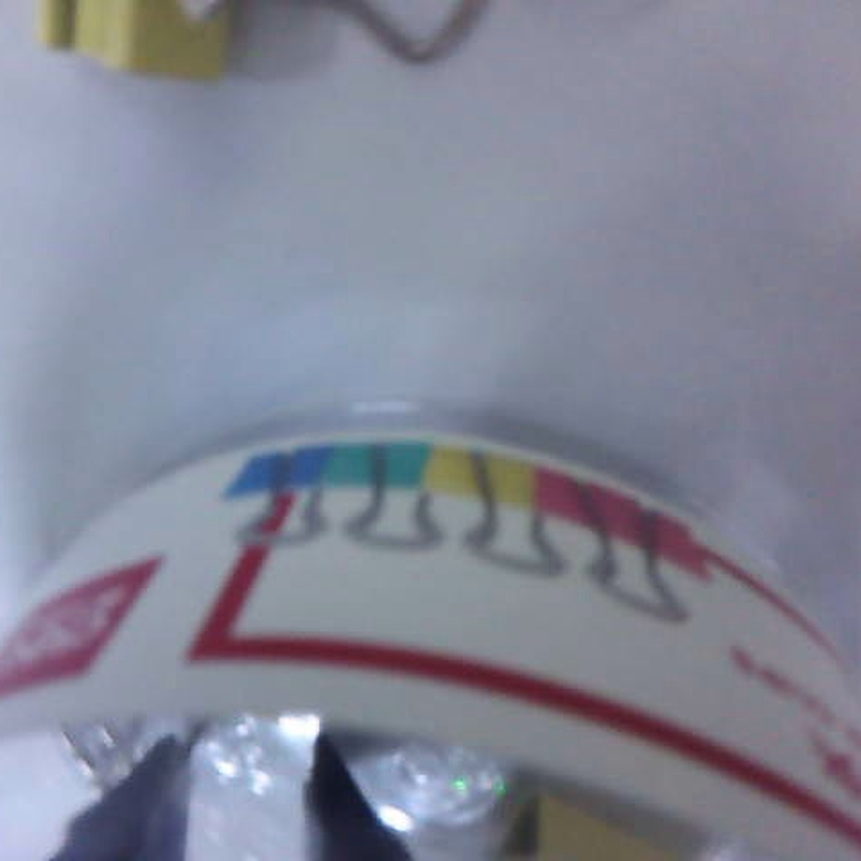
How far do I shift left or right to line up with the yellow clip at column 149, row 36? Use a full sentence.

With respect to the gripper tips, the lateral displacement of the yellow clip at column 149, row 36 is 0.2in to the left.

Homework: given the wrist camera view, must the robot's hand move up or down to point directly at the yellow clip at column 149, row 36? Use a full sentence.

The gripper, to aim squarely at the yellow clip at column 149, row 36, must move in the image up.

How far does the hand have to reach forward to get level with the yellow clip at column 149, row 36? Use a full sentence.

For the fingertips to be even with the yellow clip at column 149, row 36, the arm must advance 0.3in.

